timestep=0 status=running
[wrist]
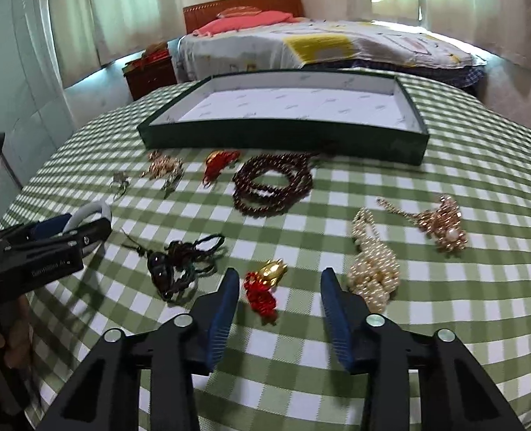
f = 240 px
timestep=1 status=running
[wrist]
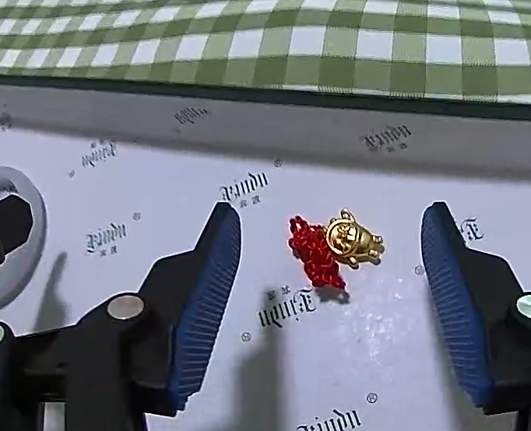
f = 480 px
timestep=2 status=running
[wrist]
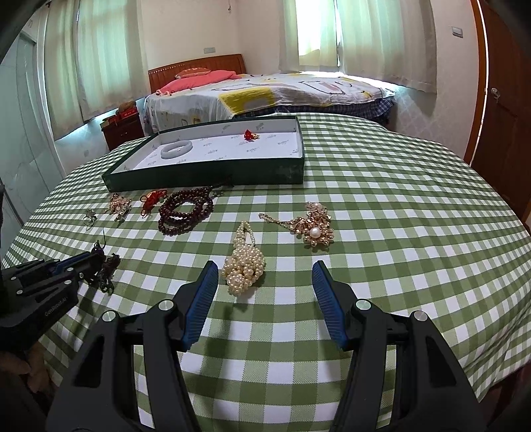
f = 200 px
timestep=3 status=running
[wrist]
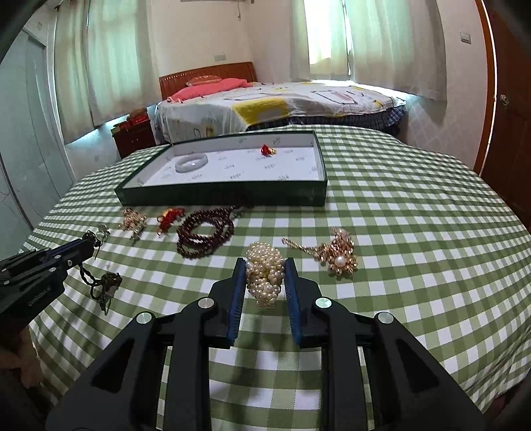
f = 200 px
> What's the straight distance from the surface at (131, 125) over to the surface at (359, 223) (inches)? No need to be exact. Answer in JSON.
{"estimate_in": 93}
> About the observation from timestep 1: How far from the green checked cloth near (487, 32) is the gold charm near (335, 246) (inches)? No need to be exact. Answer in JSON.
{"estimate_in": 4}
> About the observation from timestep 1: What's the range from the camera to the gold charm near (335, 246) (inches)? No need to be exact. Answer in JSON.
{"estimate_in": 6}
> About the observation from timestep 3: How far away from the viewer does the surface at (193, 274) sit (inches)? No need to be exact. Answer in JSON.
{"estimate_in": 7}
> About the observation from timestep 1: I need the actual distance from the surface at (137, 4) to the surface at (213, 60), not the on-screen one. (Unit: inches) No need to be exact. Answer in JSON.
{"estimate_in": 4}
